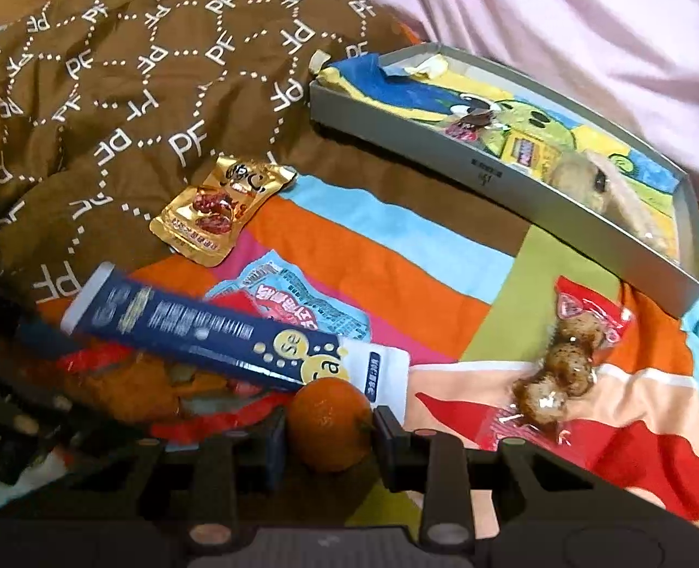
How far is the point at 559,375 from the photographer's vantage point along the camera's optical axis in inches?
7.95

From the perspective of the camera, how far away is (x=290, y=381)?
173mm

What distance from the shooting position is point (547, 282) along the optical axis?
9.53 inches

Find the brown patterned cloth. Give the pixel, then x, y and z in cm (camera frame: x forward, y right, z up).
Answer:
(109, 82), at (28.6, -21.2, 18.8)

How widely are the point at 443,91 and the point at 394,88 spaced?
6.1cm

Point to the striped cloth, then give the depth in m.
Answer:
(436, 267), 0.249 m

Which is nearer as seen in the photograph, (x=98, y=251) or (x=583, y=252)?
(x=98, y=251)

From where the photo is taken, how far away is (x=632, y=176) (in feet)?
1.151

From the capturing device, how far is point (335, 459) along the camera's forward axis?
12.6 cm

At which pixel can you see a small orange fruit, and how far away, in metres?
(327, 423), 0.127 metres

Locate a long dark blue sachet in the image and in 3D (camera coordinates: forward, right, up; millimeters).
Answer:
(212,330), at (180, -63, -21)

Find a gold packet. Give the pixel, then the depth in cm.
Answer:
(218, 207), 26.8 cm

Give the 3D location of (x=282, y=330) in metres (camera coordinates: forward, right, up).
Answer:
(0.189, -0.031, -0.022)

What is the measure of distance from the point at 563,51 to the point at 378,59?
22.0 cm

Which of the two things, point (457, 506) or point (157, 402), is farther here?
point (157, 402)

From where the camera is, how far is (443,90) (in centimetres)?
41.2

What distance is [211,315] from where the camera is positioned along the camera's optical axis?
0.185 m

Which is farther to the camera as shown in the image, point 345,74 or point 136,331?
point 345,74

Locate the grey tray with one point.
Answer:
(490,180)

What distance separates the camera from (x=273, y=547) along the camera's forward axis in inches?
1.90

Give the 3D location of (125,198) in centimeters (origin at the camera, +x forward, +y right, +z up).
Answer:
(24.8, -15.5, 6.3)

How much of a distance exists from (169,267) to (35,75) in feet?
0.822

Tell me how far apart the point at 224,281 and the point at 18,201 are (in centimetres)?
18.3
